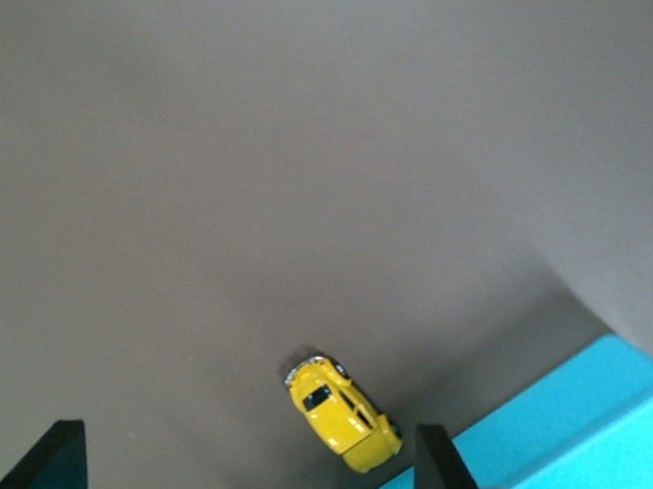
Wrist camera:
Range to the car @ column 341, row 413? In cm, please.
43.6

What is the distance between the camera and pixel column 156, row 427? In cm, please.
48.7

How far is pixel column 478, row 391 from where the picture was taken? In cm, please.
46.6

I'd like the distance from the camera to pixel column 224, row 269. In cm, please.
44.8

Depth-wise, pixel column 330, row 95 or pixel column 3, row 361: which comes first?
pixel column 330, row 95

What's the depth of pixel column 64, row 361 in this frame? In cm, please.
47.4

